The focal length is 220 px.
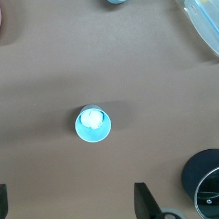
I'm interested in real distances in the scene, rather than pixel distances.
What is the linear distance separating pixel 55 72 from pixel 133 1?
24.0cm

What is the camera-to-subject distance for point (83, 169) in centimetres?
58.2

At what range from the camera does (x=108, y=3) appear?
481 mm

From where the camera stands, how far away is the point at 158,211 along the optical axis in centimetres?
11.9

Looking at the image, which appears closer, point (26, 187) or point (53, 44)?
point (53, 44)

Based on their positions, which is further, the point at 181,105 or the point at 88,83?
the point at 181,105

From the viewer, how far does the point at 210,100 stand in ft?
1.869

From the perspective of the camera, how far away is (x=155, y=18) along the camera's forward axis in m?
0.502

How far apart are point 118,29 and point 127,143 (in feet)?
0.933

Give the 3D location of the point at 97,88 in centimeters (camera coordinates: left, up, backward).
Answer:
(3.0, 5.1, -52.9)

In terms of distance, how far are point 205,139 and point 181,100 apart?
130 millimetres

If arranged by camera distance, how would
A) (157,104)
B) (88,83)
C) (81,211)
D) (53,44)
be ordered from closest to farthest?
(53,44) < (88,83) < (157,104) < (81,211)

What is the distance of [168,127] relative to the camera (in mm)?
576

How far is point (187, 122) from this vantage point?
578 mm

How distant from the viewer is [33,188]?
22.85 inches

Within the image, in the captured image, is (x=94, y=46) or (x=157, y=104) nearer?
(x=94, y=46)

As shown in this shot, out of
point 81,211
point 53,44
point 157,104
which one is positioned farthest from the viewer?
point 81,211

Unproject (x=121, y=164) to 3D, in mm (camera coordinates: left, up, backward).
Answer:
(-31, -146, -589)

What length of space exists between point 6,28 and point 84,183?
0.441m

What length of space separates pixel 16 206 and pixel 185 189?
18.55 inches

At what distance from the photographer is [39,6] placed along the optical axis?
18.31 inches

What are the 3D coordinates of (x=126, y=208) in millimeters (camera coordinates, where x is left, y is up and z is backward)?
(-46, -283, -628)

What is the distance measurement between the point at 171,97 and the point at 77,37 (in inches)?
10.68
